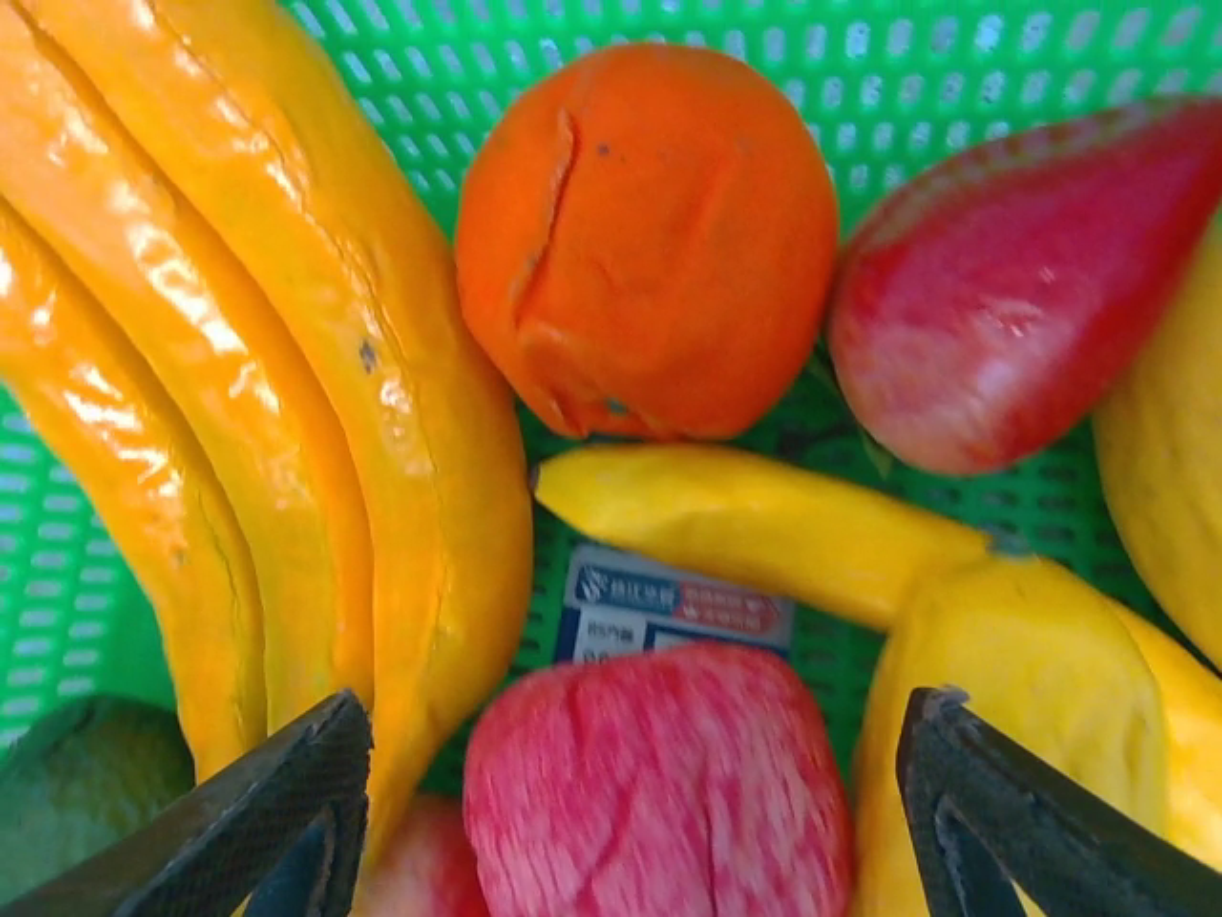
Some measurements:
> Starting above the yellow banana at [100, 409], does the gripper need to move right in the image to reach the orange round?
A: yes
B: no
A
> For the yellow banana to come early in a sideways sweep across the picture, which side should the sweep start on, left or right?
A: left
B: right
A
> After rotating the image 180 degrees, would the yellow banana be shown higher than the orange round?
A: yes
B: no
A
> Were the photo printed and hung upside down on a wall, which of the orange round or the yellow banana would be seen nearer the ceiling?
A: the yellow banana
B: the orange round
A
